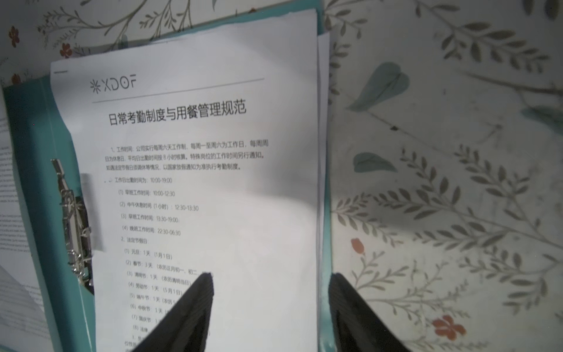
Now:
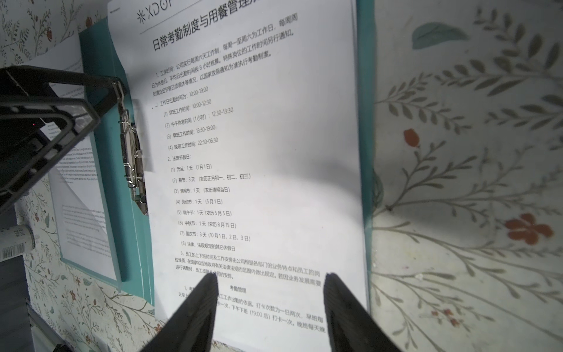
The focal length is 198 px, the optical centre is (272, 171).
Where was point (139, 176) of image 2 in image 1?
[86, 257]
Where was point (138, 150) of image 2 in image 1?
[86, 227]
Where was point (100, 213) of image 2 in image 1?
[36, 289]
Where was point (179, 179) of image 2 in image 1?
[133, 262]
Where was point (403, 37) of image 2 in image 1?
[347, 160]
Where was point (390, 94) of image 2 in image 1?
[338, 206]
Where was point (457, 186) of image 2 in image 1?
[395, 288]
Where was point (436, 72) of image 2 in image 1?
[374, 194]
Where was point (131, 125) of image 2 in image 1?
[77, 203]
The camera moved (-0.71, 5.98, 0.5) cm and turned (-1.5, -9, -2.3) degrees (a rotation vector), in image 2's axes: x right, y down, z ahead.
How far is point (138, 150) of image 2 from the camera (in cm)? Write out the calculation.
Same point in image 1: (86, 227)
Lens distortion: small
Without the rotation = (86, 227) rotated by (1.5, 9, 2.3) degrees = (137, 209)
Parallax in y = 209 - 150 = 59 px
Pixels from centre = 209 - 171 = 38 px
Depth = (focal length * move down - pixels from centre * move ahead) / parallax = (198 * 5.98 - 38 * 0.5) / 59 = (1184.04 - 19) / 59 = 1165.04 / 59 = 19.7 cm
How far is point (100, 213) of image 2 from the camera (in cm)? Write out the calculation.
Same point in image 1: (36, 289)
Lens distortion: small, but non-square pixels can throw off triangulation
Depth ≈ 26.8 cm
